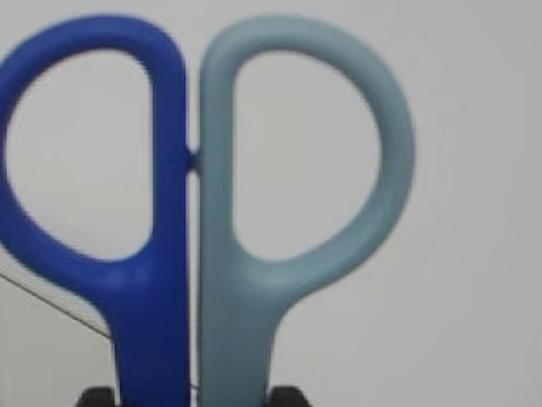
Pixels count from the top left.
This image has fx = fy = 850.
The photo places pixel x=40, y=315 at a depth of 373 mm.
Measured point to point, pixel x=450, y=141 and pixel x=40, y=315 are 255 mm apart.
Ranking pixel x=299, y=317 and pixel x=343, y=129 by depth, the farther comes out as pixel x=343, y=129.
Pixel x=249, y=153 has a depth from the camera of 475 mm.
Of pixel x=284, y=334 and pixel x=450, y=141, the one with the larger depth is pixel x=450, y=141.
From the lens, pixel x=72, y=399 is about 341 mm away.
